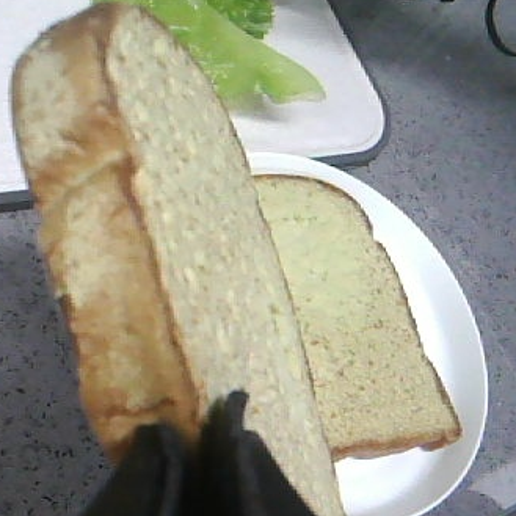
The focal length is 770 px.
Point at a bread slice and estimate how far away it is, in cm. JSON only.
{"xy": [383, 399], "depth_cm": 34.4}
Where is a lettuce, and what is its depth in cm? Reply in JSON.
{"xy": [215, 7], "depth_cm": 41.6}
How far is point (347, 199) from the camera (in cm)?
39.1
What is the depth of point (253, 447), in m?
0.107
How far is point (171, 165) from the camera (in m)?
0.131
